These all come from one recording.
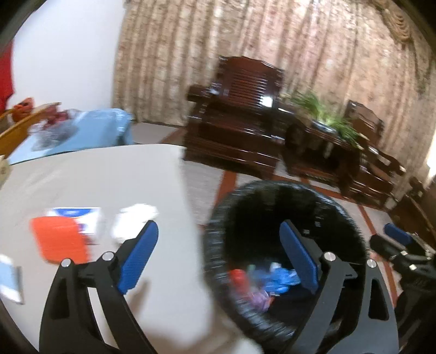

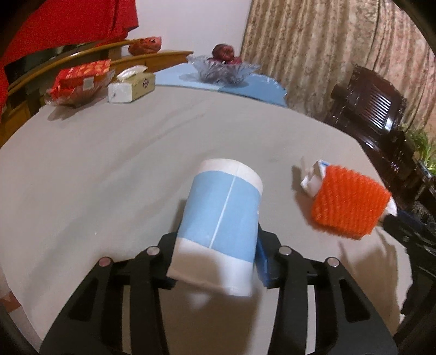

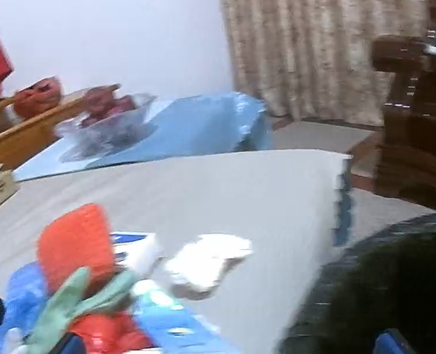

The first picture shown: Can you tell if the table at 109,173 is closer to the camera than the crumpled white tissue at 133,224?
no
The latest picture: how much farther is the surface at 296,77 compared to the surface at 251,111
With the surface at 251,111 set to zero depth, the surface at 296,77 sits at 125.6 centimeters.
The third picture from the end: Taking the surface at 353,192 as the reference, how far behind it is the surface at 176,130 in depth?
The range offset of the surface at 176,130 beyond the surface at 353,192 is 69.1 centimeters.
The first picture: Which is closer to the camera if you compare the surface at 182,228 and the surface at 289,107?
Between the surface at 182,228 and the surface at 289,107, the one that comes first in depth is the surface at 182,228.
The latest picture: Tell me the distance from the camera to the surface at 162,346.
The distance between the lens and the surface at 162,346 is 22.3 centimeters.
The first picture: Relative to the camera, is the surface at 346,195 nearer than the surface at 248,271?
no
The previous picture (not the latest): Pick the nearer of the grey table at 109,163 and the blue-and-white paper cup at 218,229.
In the depth comparison of the grey table at 109,163 and the blue-and-white paper cup at 218,229, the closer one is the blue-and-white paper cup.
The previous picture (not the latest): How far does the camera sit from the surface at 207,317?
Judging by eye, the surface at 207,317 is 9.7 centimeters from the camera.
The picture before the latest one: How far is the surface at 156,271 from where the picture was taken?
The camera sees the surface at 156,271 at a depth of 6.5 centimeters.
